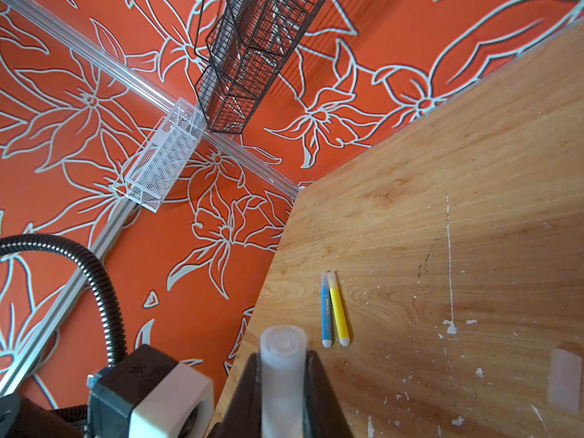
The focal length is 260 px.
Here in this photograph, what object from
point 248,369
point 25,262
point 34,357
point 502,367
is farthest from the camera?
point 25,262

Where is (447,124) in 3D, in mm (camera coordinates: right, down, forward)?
(254, -146, 440)

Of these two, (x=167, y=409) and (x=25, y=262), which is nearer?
(x=167, y=409)

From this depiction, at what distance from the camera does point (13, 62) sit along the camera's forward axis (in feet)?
2.07

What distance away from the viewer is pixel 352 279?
45.6 centimetres

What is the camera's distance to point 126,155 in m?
0.72

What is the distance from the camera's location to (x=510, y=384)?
22.6cm

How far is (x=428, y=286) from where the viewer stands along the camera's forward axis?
33.0cm

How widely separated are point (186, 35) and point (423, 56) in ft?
1.61

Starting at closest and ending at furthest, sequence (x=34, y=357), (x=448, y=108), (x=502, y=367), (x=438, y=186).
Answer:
1. (x=502, y=367)
2. (x=438, y=186)
3. (x=448, y=108)
4. (x=34, y=357)

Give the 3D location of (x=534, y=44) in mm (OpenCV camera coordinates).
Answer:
(343, -232, 382)

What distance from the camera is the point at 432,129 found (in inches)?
18.34

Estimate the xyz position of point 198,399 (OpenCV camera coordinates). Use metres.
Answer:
(-0.042, 0.076, 0.120)

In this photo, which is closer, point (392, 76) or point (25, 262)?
point (392, 76)

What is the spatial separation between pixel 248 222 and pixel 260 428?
803mm

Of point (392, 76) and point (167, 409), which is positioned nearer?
point (167, 409)

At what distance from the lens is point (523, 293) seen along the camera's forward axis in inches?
9.74

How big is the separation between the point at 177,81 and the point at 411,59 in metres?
0.58

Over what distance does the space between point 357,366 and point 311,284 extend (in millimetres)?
212

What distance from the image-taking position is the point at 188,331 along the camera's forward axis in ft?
2.31

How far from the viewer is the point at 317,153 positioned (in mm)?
755

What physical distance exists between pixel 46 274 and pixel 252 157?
601 mm

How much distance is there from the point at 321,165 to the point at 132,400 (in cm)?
73.3
